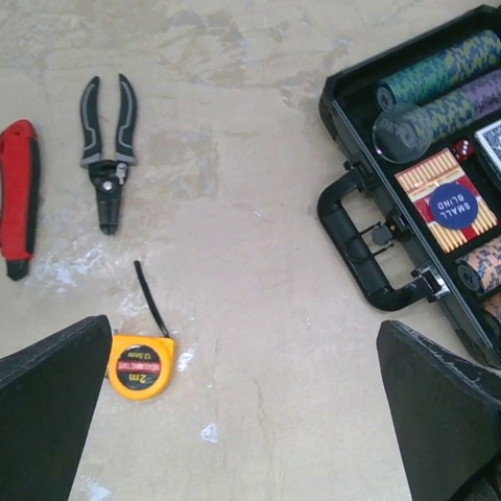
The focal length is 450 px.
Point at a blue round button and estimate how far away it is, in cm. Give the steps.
Location: (447, 200)
Opposite edges: (435, 188), (470, 224)
Size in pixels = √((470 - 435)² + (224 - 188)²) = 50 px
Real size ≈ 4.8 cm
Depth = focal length · real size / size in pixels = 450 · 4.8 / 50 = 43.2 cm
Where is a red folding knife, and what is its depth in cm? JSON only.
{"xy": [18, 188], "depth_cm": 43.8}
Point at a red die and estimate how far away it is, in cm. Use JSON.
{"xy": [462, 149], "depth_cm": 45.8}
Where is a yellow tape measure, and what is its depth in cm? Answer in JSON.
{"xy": [140, 364], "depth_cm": 40.4}
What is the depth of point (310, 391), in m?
0.424
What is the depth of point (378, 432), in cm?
41.7
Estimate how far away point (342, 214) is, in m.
0.442
